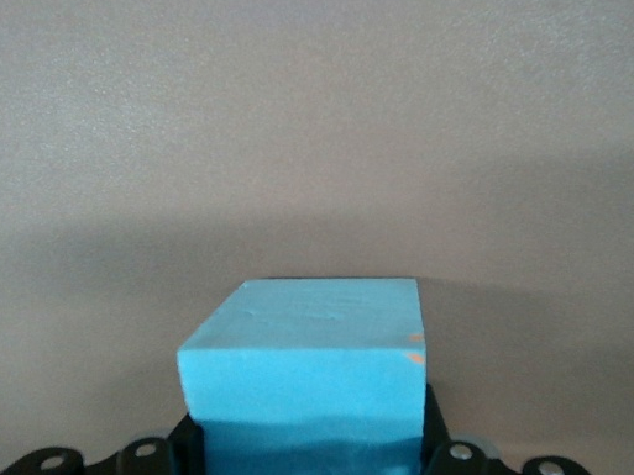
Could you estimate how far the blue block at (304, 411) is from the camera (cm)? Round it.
The blue block at (304, 411) has a depth from the camera of 12 centimeters.

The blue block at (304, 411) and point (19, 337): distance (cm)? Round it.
The segment joining the blue block at (304, 411) and point (19, 337) has a length of 14 centimeters.

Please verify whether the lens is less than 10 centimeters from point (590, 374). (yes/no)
No.

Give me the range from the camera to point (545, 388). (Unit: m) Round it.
Seen from the camera, point (545, 388) lies at a depth of 0.17 meters.

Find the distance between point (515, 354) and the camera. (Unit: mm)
Point (515, 354) is at a depth of 169 millimeters.

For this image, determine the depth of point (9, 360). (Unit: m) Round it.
From the viewpoint of this photo, point (9, 360) is 0.20 meters away.

